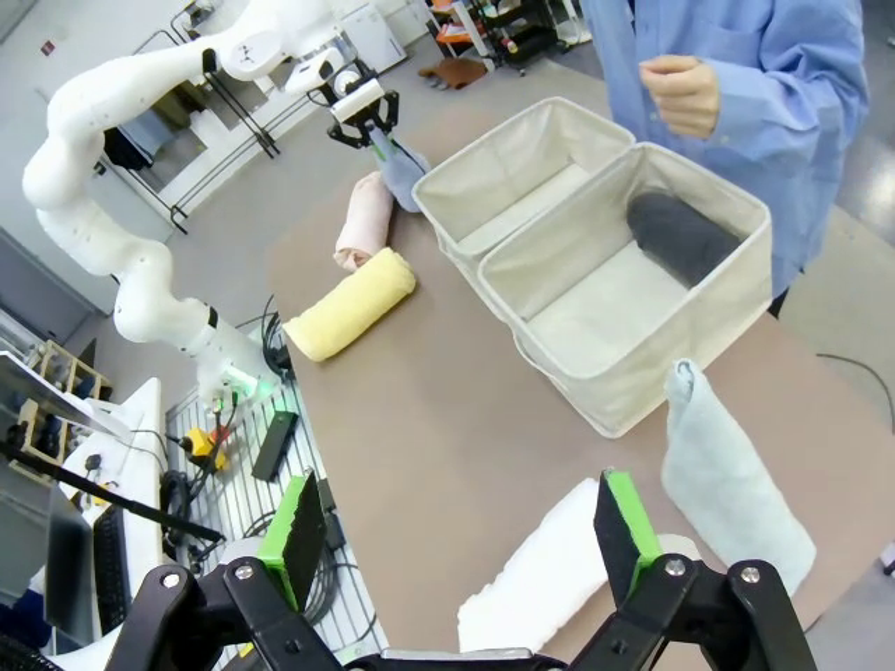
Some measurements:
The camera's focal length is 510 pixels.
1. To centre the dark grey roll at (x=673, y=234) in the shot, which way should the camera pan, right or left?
right
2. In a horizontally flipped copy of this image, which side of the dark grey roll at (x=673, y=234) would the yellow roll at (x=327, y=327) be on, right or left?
right
